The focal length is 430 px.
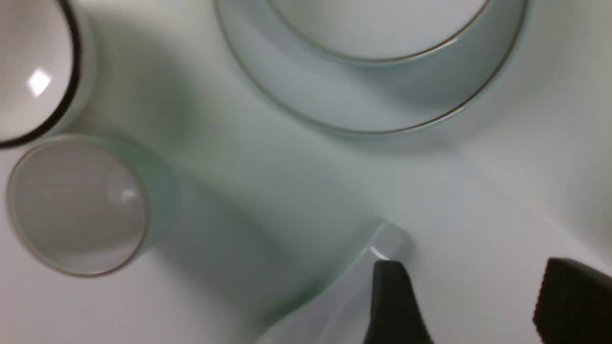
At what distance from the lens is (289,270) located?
11.34 inches

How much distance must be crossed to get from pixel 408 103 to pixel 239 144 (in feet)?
0.358

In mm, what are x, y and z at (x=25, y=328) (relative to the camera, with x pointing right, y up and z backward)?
(-204, -105, -305)

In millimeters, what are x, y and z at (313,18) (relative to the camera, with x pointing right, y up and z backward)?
(-1, 98, -264)

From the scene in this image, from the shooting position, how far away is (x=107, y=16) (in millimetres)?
278

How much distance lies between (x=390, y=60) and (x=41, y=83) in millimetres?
217

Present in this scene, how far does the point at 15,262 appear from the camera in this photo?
299mm

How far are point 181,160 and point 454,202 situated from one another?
0.178 m

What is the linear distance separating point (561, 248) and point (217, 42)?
0.253m

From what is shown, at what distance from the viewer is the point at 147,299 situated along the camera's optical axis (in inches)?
11.67

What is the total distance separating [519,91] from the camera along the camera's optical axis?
0.266m

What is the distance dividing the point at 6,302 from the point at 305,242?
21.5cm

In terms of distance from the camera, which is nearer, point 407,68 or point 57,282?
point 407,68

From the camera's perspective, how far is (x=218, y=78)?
0.277m

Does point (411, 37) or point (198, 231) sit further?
point (198, 231)

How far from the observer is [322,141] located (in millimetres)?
276

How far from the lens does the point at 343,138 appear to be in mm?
275

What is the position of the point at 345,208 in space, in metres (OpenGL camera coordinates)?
(0.020, -0.018, -0.280)

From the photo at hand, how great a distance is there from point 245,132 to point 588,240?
227 mm

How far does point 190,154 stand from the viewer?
28.3 cm
